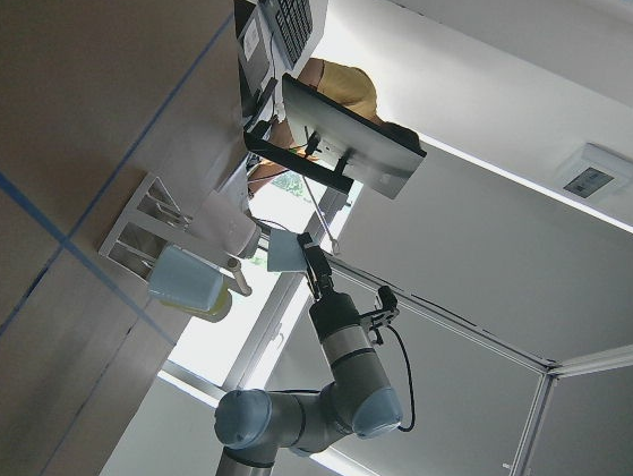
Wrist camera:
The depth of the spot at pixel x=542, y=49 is 86.3 inches.
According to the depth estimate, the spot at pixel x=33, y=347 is 25.8 inches from the camera.
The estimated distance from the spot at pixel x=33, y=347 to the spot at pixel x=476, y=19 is 84.1 inches.
